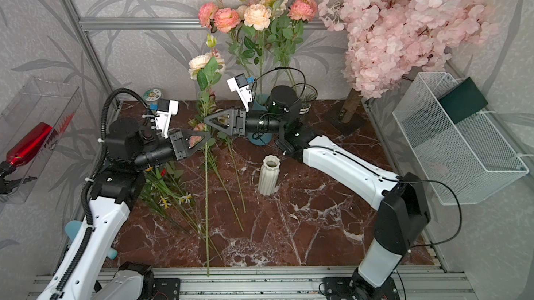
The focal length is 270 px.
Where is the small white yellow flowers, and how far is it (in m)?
(162, 203), 0.853 m
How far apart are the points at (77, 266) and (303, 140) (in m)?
0.476
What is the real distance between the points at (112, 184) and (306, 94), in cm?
74.3
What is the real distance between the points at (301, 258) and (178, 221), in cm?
40.3
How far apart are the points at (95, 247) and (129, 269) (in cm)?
26.0
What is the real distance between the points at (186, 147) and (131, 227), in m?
0.442
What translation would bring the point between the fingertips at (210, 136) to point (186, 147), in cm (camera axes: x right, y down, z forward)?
-5.2, 2.4, -3.3
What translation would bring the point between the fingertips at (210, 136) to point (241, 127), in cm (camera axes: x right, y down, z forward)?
7.5, -2.2, -2.8
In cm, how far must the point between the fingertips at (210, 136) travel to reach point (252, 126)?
10.4
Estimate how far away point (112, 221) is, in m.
0.472
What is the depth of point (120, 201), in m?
0.490
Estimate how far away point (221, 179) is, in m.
0.965
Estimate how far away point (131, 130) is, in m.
0.519
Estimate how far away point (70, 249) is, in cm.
43.6
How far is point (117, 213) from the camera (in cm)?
48.1
